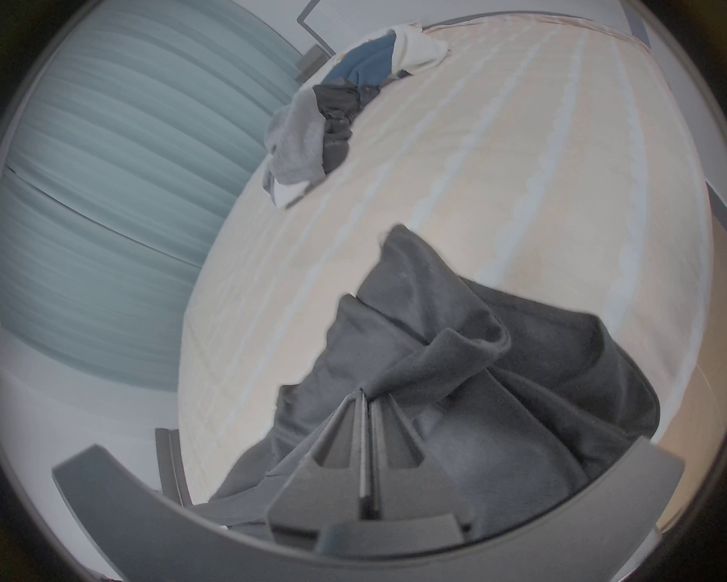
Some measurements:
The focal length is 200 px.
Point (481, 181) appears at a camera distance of 13.1 centimetres.
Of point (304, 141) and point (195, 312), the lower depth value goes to point (304, 141).
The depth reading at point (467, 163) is 14.3 centimetres.
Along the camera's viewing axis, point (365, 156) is 24.1 centimetres out.
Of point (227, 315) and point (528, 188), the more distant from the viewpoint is point (227, 315).
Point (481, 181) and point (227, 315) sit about 48.9 centimetres from each other.
